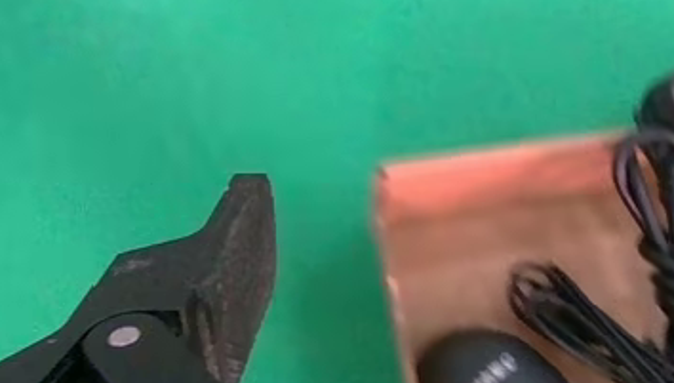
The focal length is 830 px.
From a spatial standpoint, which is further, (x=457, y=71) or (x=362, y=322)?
(x=457, y=71)

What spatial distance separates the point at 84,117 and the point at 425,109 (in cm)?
17.3

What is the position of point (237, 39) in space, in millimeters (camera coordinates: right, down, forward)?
(-53, -84, 472)

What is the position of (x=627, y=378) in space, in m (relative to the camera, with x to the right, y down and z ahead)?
(0.131, 0.085, 0.362)

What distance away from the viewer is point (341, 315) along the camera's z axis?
38.9 centimetres

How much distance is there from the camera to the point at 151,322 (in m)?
0.110

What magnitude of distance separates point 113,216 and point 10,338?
0.224 ft

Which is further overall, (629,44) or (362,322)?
(629,44)

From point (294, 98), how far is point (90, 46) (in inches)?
4.37

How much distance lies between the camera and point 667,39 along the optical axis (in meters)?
0.488

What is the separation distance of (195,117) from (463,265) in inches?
6.23

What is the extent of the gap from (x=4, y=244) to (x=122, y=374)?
32.6 centimetres

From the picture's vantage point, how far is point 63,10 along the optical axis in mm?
477

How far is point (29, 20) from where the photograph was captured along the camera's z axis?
0.473 metres

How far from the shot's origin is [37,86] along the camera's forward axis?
0.450 metres

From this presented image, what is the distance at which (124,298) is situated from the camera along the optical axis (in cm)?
11.7

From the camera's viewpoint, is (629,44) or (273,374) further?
(629,44)

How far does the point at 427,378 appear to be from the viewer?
0.354m

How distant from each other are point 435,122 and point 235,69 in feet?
0.365

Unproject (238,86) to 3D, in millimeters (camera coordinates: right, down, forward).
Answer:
(-50, -56, 455)

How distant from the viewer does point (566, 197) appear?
0.420 metres

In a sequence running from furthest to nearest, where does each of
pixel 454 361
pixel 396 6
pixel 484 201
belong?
pixel 396 6 → pixel 484 201 → pixel 454 361

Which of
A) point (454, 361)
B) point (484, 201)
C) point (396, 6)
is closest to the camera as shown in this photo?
point (454, 361)
